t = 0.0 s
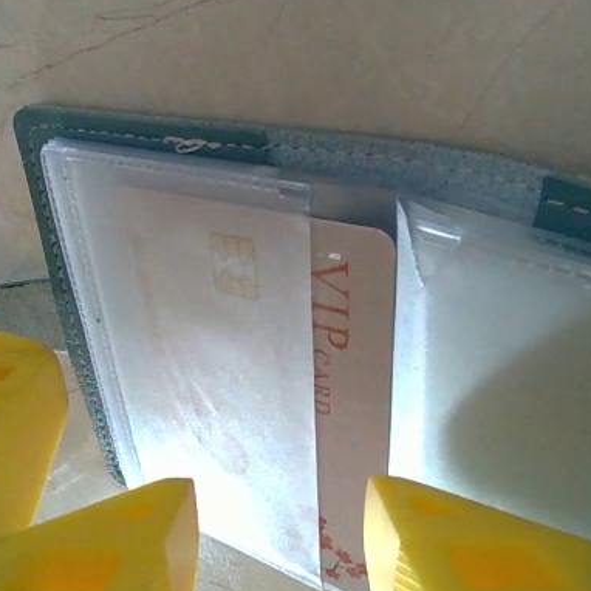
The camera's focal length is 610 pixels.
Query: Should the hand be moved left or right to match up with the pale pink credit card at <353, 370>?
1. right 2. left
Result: 1. right
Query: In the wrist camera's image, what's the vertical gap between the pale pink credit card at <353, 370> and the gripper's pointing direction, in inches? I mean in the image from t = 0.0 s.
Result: 0.6 inches up
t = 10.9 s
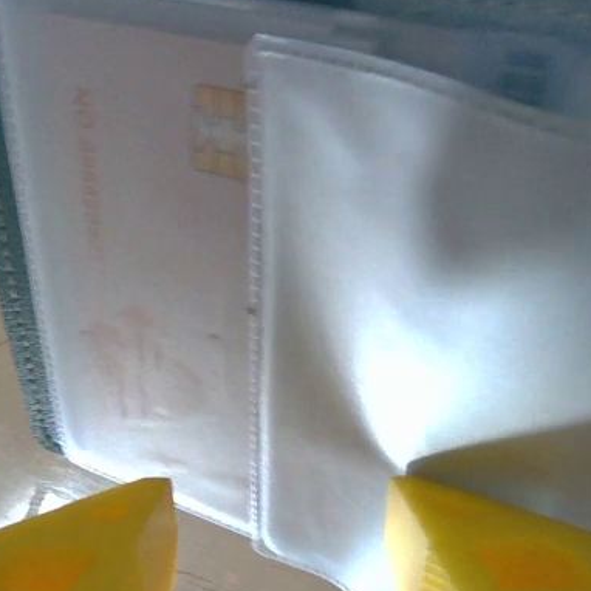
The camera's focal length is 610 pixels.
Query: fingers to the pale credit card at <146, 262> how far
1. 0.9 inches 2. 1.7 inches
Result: 2. 1.7 inches
